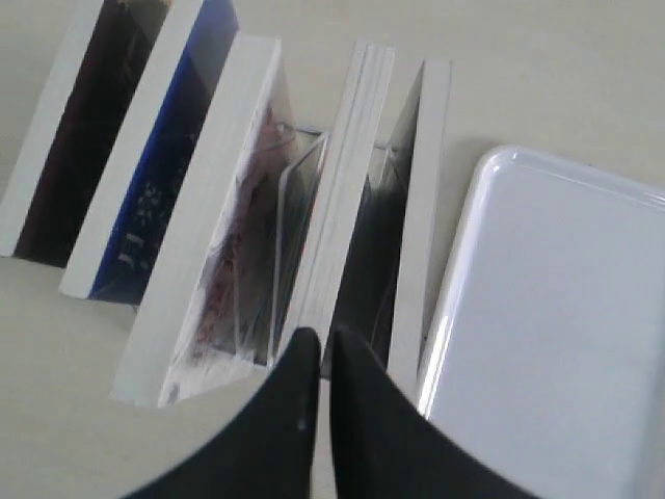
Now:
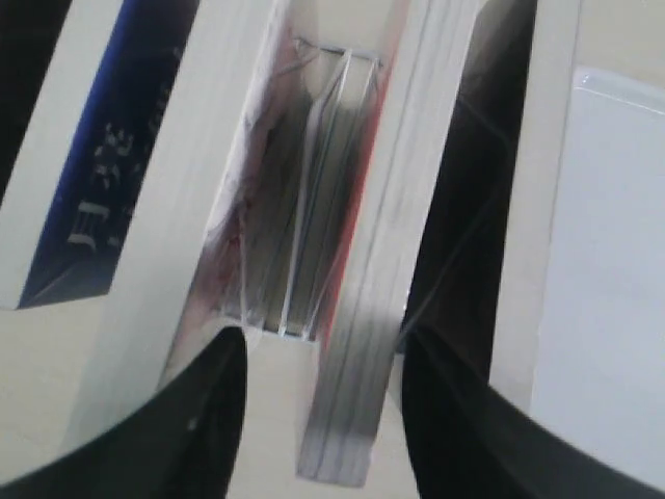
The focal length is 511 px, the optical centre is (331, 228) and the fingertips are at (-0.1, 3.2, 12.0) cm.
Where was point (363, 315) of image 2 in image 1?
[306, 314]
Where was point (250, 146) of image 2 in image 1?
[239, 196]
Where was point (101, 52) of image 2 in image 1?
[147, 135]
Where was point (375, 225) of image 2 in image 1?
[317, 245]
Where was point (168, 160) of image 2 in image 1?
[187, 200]
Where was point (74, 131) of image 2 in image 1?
[128, 185]
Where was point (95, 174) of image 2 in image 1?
[137, 215]
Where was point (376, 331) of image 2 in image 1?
[315, 325]
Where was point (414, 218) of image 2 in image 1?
[342, 237]
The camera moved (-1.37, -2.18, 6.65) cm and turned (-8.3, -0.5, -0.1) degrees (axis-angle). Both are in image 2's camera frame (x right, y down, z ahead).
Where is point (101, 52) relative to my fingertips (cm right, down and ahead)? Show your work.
Match in image 1: (147, 135)
Lens distortion: small
Without the rotation = (147, 135) rotated by (8.3, 0.5, 0.1) degrees = (145, 56)
Parallax in x = 145 − 101 = 44 px
Pixels from centre = 145 − 331 = -186 px
Depth = (focal length × move right − pixels from centre × move ahead) ÷ parallax = (511 × (-1.37) − (-186) × 6.65) ÷ 44 = (-700.07 − (-1236.9)) ÷ 44 = 536.83 ÷ 44 = 12.2 cm
Right of the camera = (x − centre x) × depth ÷ focal length = (101 − 331) × 12.2 ÷ 511 = -5.5 cm
Down from the camera = (y − centre y) × depth ÷ focal length = (52 − 228) × 12.2 ÷ 511 = -4.2 cm
From the fingertips = (right, down, depth) − fingertips = (-5.5, -4.2, 12.2) − (-0.1, 3.2, 12.0) = (-5.4, -7.4, 0.2) cm
If I closed now, would that point be between the fingertips? no
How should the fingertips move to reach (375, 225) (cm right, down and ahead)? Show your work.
Match in image 1: (317, 245)
Lens distortion: small
Without the rotation = (317, 245) rotated by (8.3, 0.5, 0.1) degrees = (321, 171)
Parallax in x = 321 − 375 = -54 px
Pixels from centre = 321 − 331 = -10 px
Depth = (focal length × move right − pixels from centre × move ahead) ÷ parallax = (511 × (-1.37) − (-10) × 6.65) ÷ (-54) = (-700.07 − (-66.5)) ÷ (-54) = -633.57 ÷ (-54) = 11.7 cm
Right of the camera = (x − centre x) × depth ÷ focal length = (375 − 331) × 11.7 ÷ 511 = 1.0 cm
Down from the camera = (y − centre y) × depth ÷ focal length = (225 − 228) × 11.7 ÷ 511 = -0.1 cm
From the fingertips = (right, down, depth) − fingertips = (1.0, -0.1, 11.7) − (-0.1, 3.2, 12.0) = (1.1, -3.3, -0.3) cm
If I closed now, would that point be between the fingertips? no
